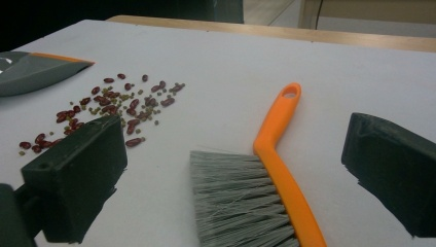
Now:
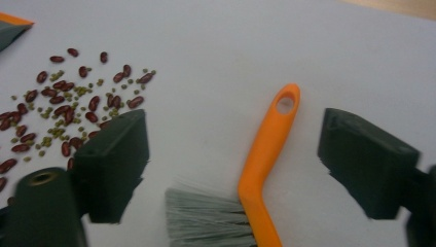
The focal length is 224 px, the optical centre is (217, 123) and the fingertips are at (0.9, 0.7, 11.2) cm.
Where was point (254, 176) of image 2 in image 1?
[268, 136]
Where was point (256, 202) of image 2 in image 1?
[271, 153]
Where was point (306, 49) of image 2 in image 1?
[304, 68]
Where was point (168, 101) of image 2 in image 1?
[194, 100]
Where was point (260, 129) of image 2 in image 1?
[270, 109]
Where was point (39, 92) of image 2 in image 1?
[92, 98]
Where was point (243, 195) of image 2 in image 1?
[259, 148]
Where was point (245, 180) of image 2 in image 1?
[260, 138]
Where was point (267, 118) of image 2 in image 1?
[276, 101]
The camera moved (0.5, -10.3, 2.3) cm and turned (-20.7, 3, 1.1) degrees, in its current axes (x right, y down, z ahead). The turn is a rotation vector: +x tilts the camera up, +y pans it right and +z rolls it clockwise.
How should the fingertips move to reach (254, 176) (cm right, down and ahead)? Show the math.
In image 1: (268, 136)
Lens distortion: small
With the camera's turn undone = (268, 136) rotated by (20.7, -3, -1.1) degrees = (257, 52)
Disparity in y = 52 − 176 = -124 px
Pixels from centre = 52 − 123 = -71 px
Depth = (focal length × move down − pixels from centre × move ahead) ÷ disparity = (224 × (-10.3) − (-71) × 2.3) ÷ (-124) = (-2307.2 − (-163.3)) ÷ (-124) = -2143.9 ÷ (-124) = 17.3 cm
Right of the camera = (x − centre x) × depth ÷ focal length = (254 − 217) × 17.3 ÷ 224 = 2.9 cm
Down from the camera = (y − centre y) × depth ÷ focal length = (176 − 123) × 17.3 ÷ 224 = 4.1 cm
Offset = (right, down, depth) − fingertips = (2.9, 4.1, 17.3) − (0.9, 0.7, 11.2) = (2.0, 3.4, 6.1) cm
Would the fingertips close on that exact spot? no
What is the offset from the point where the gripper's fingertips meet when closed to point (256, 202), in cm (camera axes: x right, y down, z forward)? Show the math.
In image 1: (271, 153)
Lens distortion: small
With the camera's turn undone = (271, 153) rotated by (20.7, -3, -1.1) degrees = (259, 70)
Disparity in y = 70 − 202 = -132 px
Pixels from centre = 70 − 123 = -53 px
Depth = (focal length × move down − pixels from centre × move ahead) ÷ disparity = (224 × (-10.3) − (-53) × 2.3) ÷ (-132) = (-2307.2 − (-121.9)) ÷ (-132) = -2185.3 ÷ (-132) = 16.6 cm
Right of the camera = (x − centre x) × depth ÷ focal length = (256 − 217) × 16.6 ÷ 224 = 2.9 cm
Down from the camera = (y − centre y) × depth ÷ focal length = (202 − 123) × 16.6 ÷ 224 = 5.9 cm
Offset = (right, down, depth) − fingertips = (2.9, 5.9, 16.6) − (0.9, 0.7, 11.2) = (2.0, 5.2, 5.4) cm
Would the fingertips close on that exact spot? no
